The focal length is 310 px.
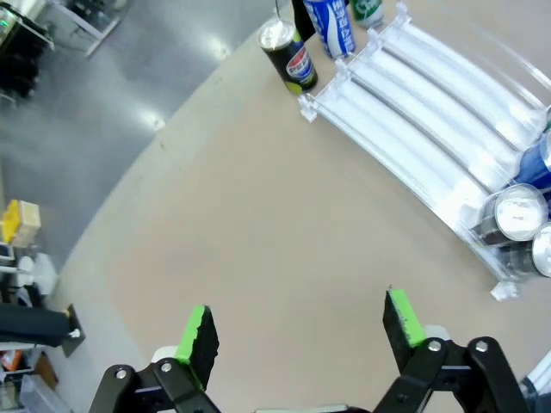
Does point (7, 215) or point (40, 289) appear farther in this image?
point (7, 215)

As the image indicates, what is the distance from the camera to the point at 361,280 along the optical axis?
381 millimetres

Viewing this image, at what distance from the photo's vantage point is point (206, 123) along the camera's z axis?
5.380ft

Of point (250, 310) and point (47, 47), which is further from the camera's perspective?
point (47, 47)

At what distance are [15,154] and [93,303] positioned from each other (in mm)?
2336

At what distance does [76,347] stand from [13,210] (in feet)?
4.303

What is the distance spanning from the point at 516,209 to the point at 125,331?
187.8 cm

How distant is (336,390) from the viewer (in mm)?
367

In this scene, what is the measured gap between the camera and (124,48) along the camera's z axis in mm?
2132

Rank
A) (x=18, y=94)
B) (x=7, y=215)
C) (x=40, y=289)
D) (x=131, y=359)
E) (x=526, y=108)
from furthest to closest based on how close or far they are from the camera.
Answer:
(x=18, y=94) > (x=7, y=215) > (x=40, y=289) > (x=131, y=359) > (x=526, y=108)

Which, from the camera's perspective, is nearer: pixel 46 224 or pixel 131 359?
pixel 131 359

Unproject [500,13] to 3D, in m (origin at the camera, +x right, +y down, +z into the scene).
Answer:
(0.386, -0.336, 0.350)

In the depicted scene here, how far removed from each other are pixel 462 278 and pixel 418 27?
0.379 meters

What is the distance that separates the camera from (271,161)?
1.472 feet

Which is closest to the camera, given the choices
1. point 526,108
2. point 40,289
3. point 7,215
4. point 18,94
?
point 526,108

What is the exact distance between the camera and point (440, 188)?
35.5 centimetres

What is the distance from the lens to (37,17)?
7.967 feet

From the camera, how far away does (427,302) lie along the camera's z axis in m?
0.347

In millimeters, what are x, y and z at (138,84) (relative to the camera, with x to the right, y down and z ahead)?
(-964, -885, 1943)

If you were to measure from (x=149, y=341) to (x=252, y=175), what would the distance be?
338mm

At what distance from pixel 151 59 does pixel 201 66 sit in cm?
52.1

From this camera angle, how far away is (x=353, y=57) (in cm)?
42.5

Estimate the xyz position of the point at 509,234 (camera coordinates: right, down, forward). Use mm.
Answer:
(207, 22, 219)
